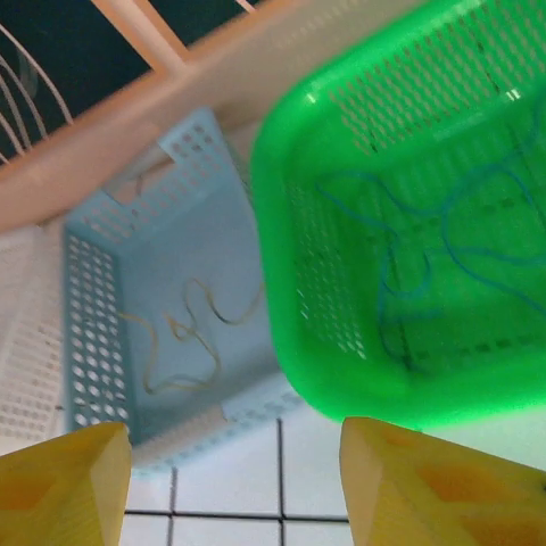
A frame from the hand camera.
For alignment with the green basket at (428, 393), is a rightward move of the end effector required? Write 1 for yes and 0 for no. 1
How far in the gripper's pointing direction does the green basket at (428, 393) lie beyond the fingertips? 9.5 centimeters
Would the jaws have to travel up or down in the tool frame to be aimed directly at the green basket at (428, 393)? down
